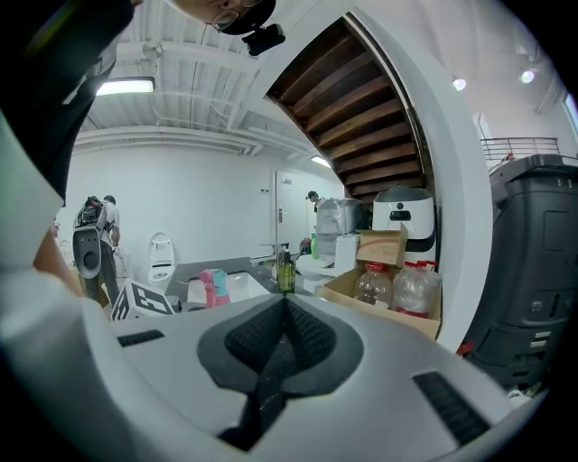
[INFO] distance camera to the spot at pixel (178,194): 189.9 cm.
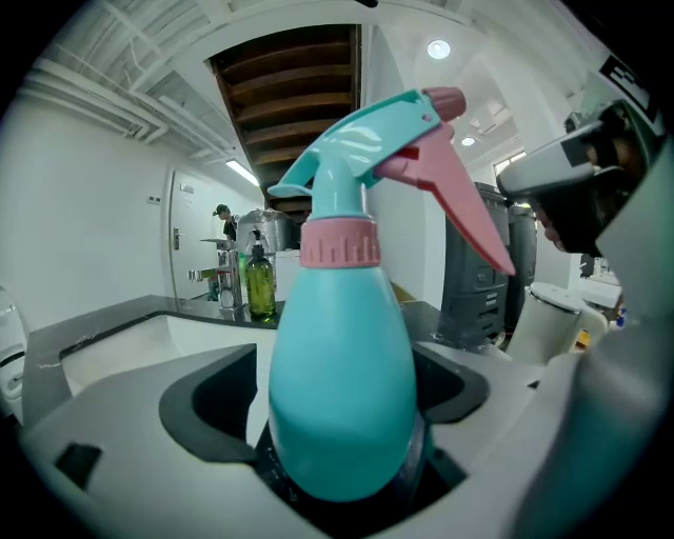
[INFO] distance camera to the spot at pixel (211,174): 223.4 cm.
